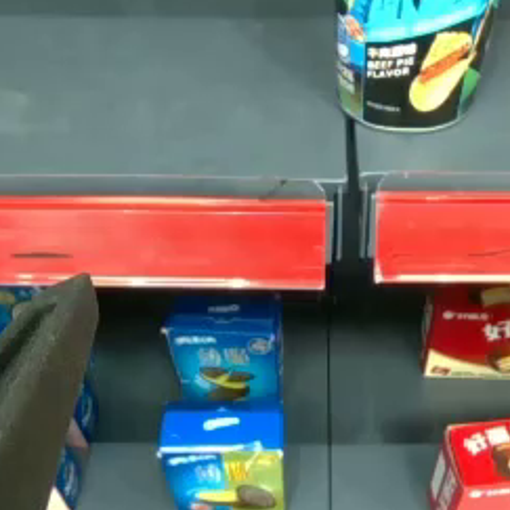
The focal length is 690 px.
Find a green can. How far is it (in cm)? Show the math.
Location: (420, 38)
Endpoints: (336, 37), (487, 37)
Span in the image = 487 - 336 = 151 px
Real span: about 6.3 cm
Distance from the camera = focal length * real span / span in the image = 690 * 6.3 / 151 = 28.8 cm
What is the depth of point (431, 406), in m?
0.654
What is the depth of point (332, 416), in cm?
65.0
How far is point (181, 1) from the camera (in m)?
0.370
